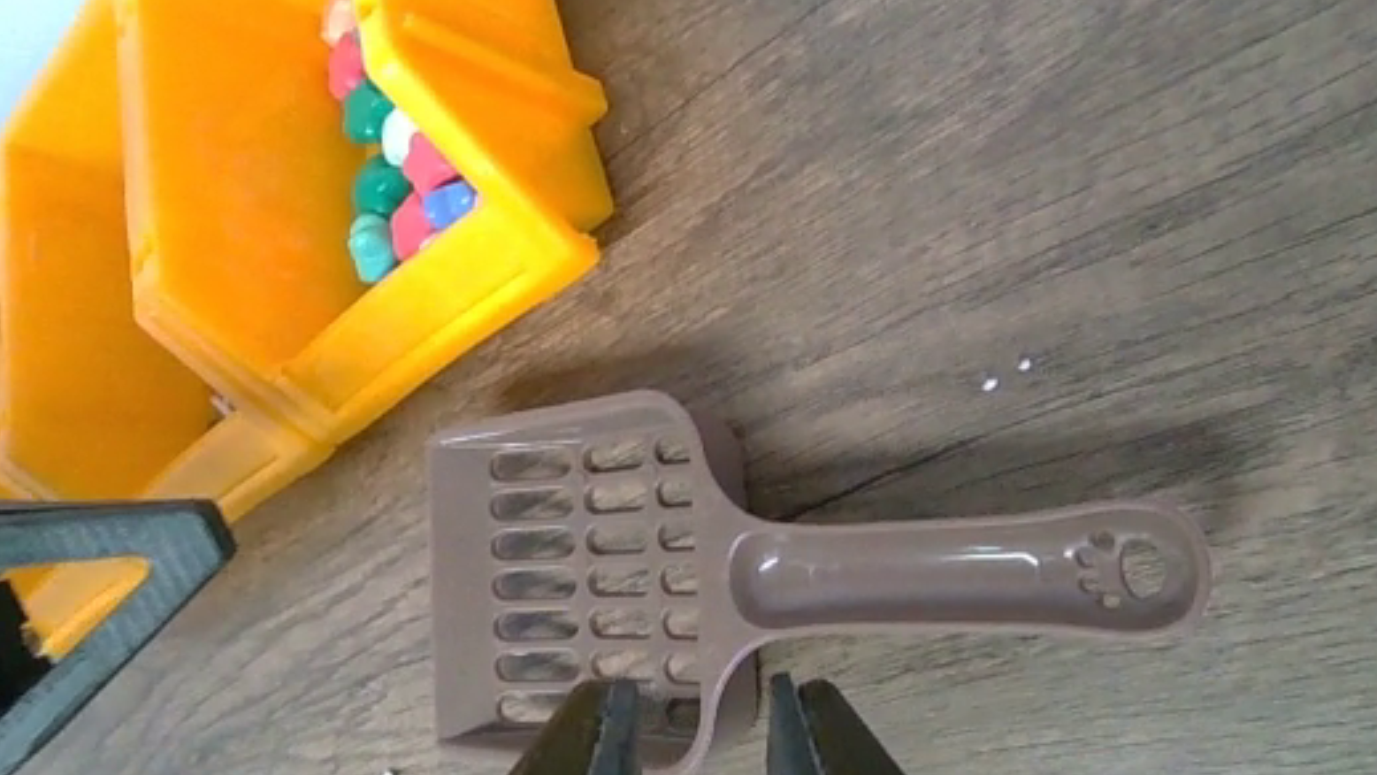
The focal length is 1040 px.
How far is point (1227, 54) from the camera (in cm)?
18.5
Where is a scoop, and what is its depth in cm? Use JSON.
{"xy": [598, 553], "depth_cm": 27.4}
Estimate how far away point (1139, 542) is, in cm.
17.7
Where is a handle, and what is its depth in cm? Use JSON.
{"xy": [1099, 566], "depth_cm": 18.1}
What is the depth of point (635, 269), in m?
0.277
